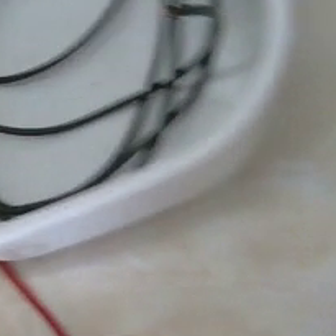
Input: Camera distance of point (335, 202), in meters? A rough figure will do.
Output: 0.24 meters
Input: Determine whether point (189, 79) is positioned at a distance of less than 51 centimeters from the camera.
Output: yes
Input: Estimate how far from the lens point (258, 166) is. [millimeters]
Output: 250 millimeters
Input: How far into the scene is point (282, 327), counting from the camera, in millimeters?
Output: 229 millimeters
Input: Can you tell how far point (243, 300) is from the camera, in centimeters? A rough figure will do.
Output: 23 centimeters
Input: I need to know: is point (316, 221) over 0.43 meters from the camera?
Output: no
